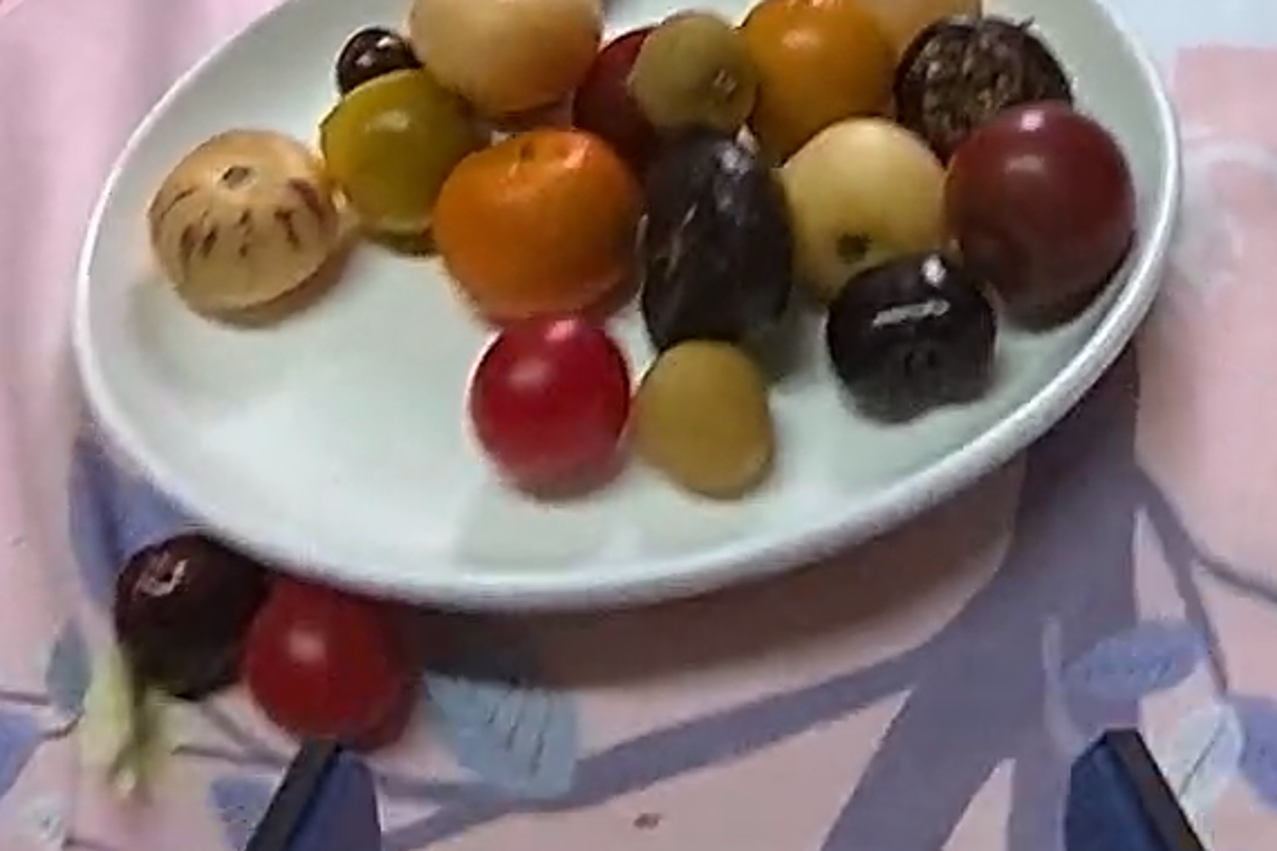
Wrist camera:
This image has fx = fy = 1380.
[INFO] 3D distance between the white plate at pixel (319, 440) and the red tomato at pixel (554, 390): 7 cm.
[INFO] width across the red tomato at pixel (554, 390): 3 cm.
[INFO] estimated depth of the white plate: 29 cm.
